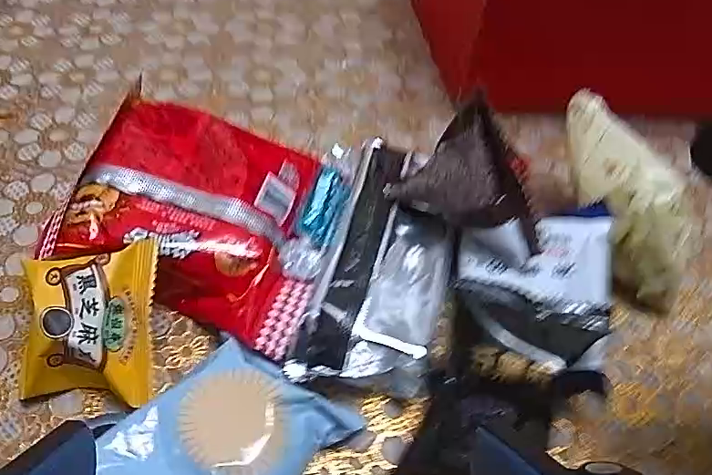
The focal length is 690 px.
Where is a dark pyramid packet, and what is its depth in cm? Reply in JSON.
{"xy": [466, 176], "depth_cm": 23.7}
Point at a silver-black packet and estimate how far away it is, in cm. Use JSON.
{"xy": [379, 290], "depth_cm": 23.9}
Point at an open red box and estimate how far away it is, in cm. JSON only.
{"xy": [612, 16], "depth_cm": 27.6}
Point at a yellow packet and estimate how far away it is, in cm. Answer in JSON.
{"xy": [89, 324], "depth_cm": 21.7}
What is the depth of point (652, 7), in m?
0.271
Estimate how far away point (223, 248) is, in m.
0.237
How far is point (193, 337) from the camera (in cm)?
24.7
